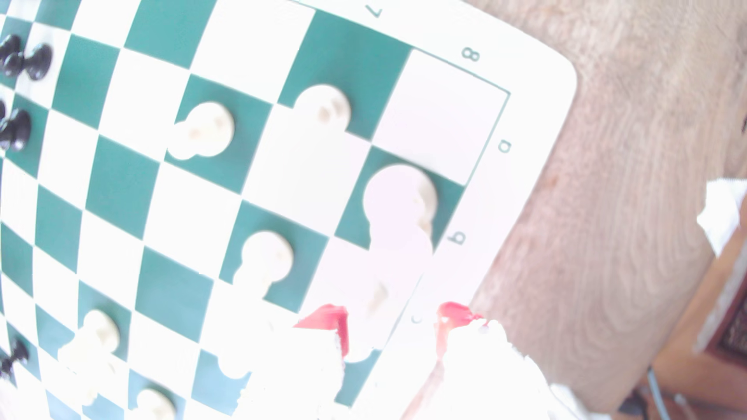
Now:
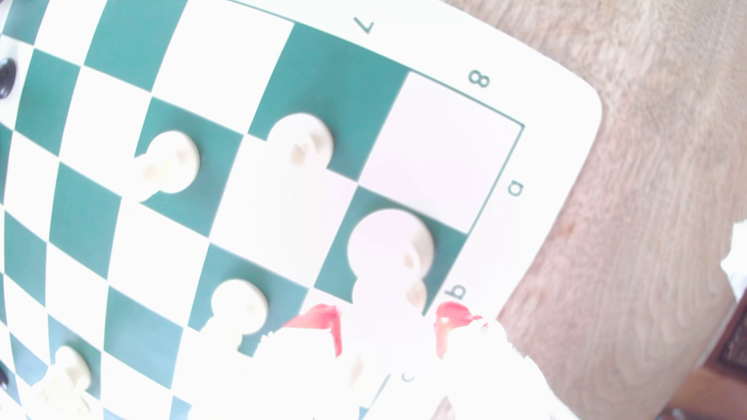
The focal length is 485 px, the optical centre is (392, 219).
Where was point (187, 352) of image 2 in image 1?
[216, 303]
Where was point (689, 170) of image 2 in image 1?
[660, 132]
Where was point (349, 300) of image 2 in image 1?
[365, 246]
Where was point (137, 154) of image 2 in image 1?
[177, 121]
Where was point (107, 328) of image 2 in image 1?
[139, 288]
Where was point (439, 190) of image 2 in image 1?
[439, 148]
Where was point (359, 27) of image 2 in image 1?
[370, 13]
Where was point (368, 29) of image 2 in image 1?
[377, 14]
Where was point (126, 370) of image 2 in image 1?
[155, 328]
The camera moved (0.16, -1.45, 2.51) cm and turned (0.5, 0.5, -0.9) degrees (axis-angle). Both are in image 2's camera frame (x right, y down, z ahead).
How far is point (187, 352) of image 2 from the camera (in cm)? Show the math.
Match in image 1: (216, 303)
Lens distortion: too large to triangulate
Estimated depth ≈ 16.0 cm
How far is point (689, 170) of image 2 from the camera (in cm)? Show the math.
Match in image 1: (660, 132)
Lens distortion: too large to triangulate
Estimated depth ≈ 13.9 cm
